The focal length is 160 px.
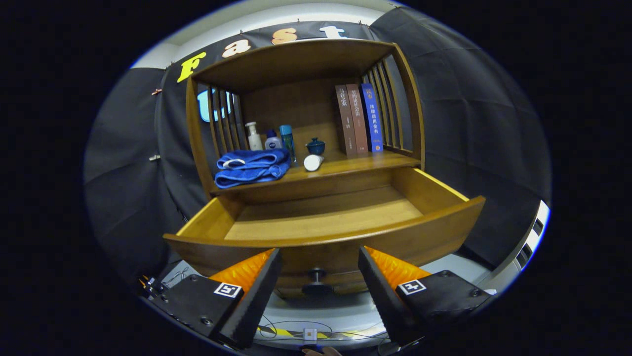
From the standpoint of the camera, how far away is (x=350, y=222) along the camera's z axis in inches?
13.99

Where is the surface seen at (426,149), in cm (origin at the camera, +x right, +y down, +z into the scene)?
(67.2, -25.3, 83.3)

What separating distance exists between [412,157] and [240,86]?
64.6cm

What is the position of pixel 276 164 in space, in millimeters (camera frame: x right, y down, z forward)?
(-105, -56, 381)

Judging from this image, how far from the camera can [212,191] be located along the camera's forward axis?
34.1cm

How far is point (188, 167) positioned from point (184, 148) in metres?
0.166

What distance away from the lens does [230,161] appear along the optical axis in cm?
34.7

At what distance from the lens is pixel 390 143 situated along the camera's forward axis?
1.595 feet

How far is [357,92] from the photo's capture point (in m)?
0.428

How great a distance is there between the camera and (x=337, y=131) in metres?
0.607

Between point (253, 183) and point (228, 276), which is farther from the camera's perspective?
point (253, 183)

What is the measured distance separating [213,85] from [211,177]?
0.350 m

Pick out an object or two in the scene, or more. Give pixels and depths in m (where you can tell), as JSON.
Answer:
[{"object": "small dark lidded cup", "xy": [315, 146], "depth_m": 0.536}, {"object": "short blue-capped bottle", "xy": [272, 140], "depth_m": 0.530}, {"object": "wooden top board", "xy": [296, 59]}, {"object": "folded blue towel", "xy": [252, 163], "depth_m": 0.363}, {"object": "wooden drawer", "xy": [345, 217], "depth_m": 0.373}]

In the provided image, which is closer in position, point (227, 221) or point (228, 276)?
point (228, 276)

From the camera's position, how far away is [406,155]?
0.397 metres

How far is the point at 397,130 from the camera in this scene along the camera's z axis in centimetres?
41.1

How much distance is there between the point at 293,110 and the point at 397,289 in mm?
688

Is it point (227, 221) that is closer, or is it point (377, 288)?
point (377, 288)
